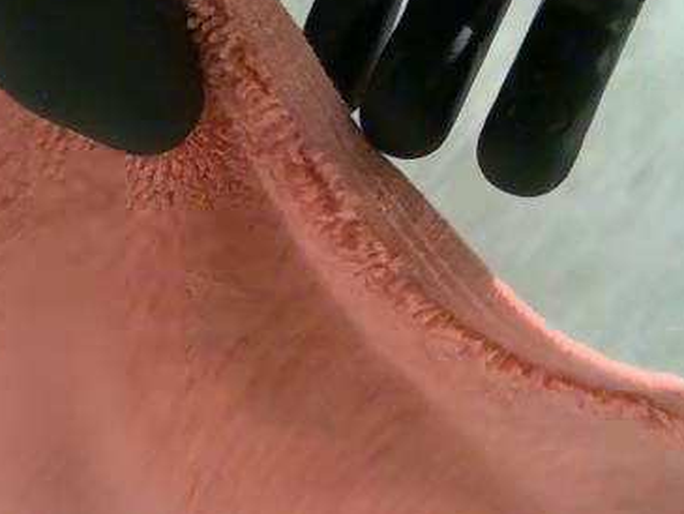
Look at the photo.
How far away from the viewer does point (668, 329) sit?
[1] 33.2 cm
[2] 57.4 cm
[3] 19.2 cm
[2]
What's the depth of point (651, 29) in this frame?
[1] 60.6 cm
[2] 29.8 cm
[1]
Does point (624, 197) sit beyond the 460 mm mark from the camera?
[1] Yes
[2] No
[1]
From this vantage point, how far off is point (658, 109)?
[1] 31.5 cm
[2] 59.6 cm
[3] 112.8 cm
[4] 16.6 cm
[2]
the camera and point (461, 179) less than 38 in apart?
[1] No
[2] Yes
[2]
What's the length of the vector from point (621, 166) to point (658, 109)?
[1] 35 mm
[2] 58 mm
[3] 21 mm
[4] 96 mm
[2]
